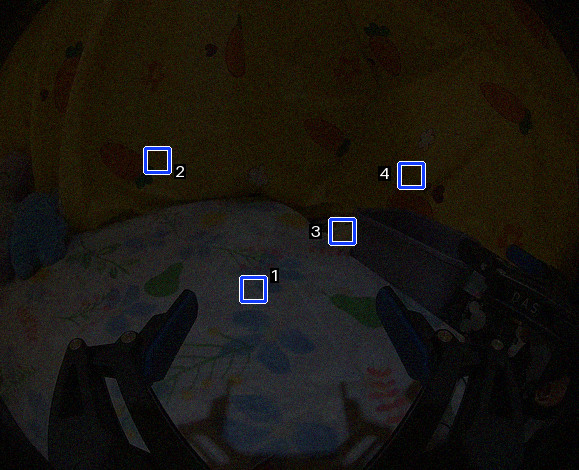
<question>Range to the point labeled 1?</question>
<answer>Approximately 0.299 meters</answer>
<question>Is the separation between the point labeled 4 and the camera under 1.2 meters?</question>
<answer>Yes</answer>
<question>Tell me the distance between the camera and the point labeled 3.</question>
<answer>Approximately 0.540 meters</answer>
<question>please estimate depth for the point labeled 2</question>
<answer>Approximately 0.455 meters</answer>
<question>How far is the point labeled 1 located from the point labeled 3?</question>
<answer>Approximately 0.314 meters</answer>
